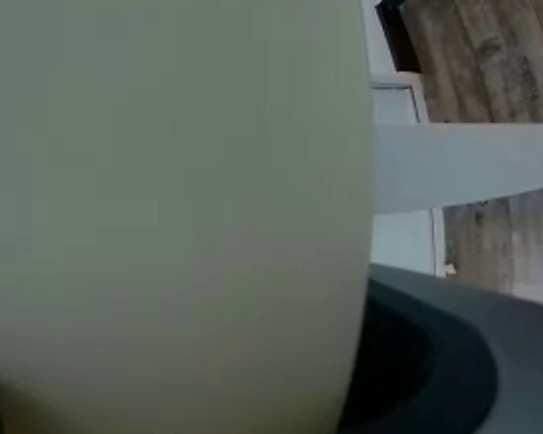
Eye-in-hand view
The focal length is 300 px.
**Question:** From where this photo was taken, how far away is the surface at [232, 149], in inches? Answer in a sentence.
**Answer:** The surface at [232, 149] sits 2.5 in from the camera.

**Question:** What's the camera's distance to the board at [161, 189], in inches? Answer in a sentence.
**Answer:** The range from the camera to the board at [161, 189] is 2.3 in.

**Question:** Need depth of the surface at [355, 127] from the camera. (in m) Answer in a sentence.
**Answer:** The depth of the surface at [355, 127] is 0.072 m.

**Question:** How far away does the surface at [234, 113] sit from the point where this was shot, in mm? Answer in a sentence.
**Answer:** From the viewpoint of this photo, the surface at [234, 113] is 61 mm away.

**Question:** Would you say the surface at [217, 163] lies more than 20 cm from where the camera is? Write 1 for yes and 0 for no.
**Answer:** 0

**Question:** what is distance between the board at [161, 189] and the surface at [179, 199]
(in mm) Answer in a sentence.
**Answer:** The Euclidean distance from the board at [161, 189] to the surface at [179, 199] measures 4 mm.

